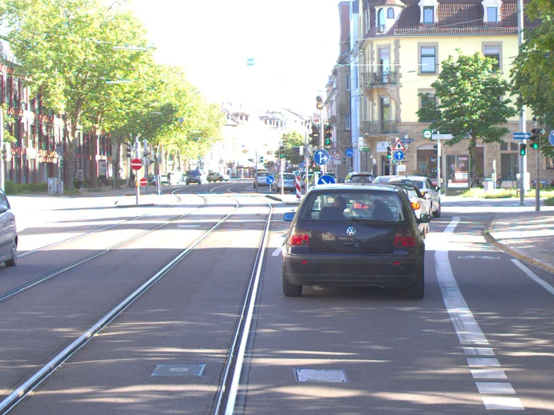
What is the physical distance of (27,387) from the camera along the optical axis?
35.0 feet

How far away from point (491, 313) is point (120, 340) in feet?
14.9

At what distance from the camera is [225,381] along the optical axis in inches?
425

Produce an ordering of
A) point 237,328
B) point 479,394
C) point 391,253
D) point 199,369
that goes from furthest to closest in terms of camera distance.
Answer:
point 391,253 > point 237,328 > point 199,369 > point 479,394

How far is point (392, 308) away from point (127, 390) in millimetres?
6627

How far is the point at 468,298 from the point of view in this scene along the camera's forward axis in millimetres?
17782

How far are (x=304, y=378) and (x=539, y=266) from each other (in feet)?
45.8

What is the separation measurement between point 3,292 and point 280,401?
9856mm

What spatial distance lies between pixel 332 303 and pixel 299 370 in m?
5.71

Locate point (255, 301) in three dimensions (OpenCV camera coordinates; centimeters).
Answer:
(-26, 110, 1746)

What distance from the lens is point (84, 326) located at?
48.6 feet

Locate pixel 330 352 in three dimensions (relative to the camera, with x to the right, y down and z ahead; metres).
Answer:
(0.45, 1.22, 12.44)

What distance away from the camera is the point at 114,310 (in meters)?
16.4

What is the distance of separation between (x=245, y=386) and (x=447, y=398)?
152 cm

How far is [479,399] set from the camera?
10.1 m

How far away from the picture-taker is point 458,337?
13613 millimetres

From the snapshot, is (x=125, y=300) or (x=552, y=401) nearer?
(x=552, y=401)

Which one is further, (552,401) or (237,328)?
(237,328)

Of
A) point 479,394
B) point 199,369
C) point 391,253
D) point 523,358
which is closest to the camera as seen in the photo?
point 479,394

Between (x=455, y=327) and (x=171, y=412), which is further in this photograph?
(x=455, y=327)

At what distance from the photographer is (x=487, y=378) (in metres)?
11.1

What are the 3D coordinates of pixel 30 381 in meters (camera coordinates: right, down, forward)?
(-1.83, 1.29, 11.03)

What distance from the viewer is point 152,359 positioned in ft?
39.9
